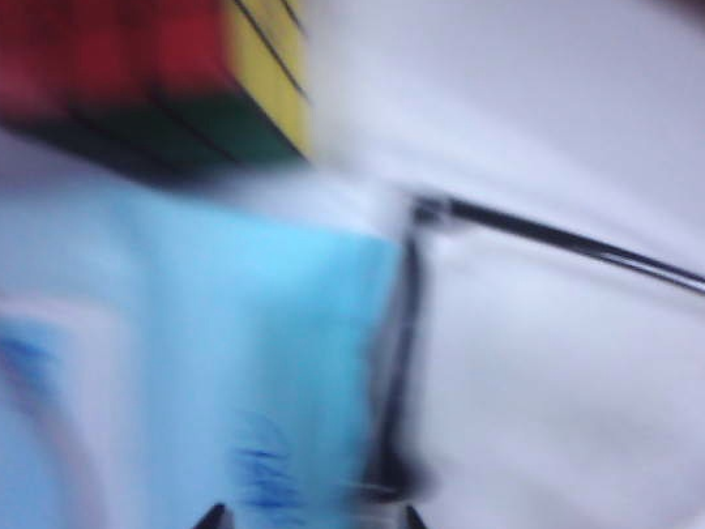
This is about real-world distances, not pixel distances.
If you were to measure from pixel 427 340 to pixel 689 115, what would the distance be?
0.299ft

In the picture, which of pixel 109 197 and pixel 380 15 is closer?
pixel 109 197

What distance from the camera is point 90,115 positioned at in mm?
129

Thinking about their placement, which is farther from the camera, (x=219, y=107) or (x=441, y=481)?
(x=441, y=481)

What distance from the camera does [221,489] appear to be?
5.26 inches

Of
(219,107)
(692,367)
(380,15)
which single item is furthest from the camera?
(380,15)

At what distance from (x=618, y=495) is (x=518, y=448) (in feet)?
0.090

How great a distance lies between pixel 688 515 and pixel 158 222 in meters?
0.152

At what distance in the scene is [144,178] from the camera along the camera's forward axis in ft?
0.570

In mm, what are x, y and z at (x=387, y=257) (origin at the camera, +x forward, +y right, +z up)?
(145, 8, 2)

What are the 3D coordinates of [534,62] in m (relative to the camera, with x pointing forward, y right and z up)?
(0.163, 0.050, 0.056)

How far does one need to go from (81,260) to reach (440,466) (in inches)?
4.24

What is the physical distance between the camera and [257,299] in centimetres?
13.6

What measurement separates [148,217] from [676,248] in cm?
13.4

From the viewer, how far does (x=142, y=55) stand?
12.4cm

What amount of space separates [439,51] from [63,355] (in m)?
0.127

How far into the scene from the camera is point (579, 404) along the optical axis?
156mm

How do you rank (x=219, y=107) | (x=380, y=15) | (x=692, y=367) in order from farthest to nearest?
(x=380, y=15) → (x=692, y=367) → (x=219, y=107)

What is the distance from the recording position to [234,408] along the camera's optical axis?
0.134 metres

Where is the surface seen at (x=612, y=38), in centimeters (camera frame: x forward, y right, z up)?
(15.9, 7.0, 6.1)

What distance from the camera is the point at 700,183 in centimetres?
15.3

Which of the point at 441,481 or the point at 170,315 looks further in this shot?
the point at 441,481

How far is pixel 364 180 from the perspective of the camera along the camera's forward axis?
6.74 inches
